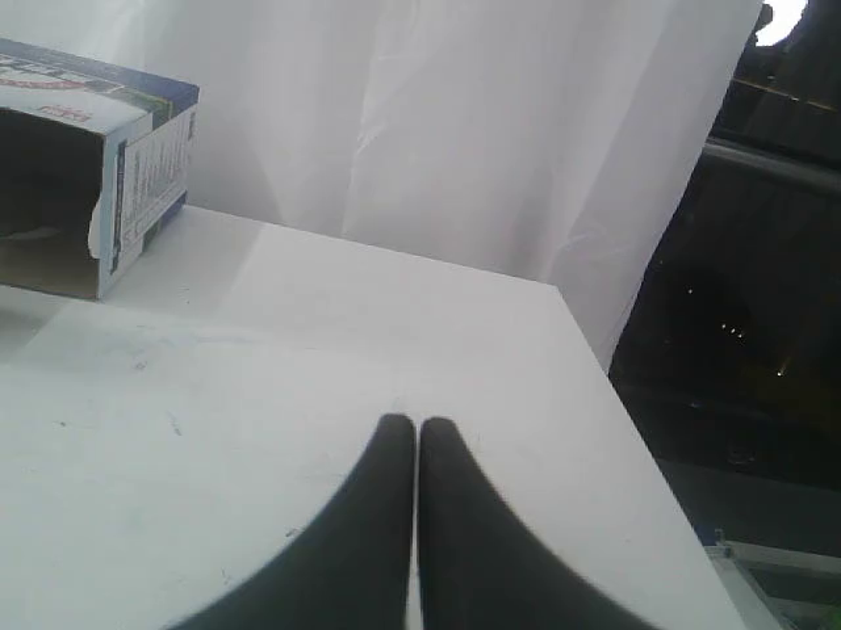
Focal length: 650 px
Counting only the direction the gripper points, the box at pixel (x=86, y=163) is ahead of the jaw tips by 0.367 meters.
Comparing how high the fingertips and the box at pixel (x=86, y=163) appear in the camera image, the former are lower.
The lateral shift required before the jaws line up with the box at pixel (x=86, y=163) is 0.231 meters left.
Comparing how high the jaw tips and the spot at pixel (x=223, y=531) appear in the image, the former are higher.
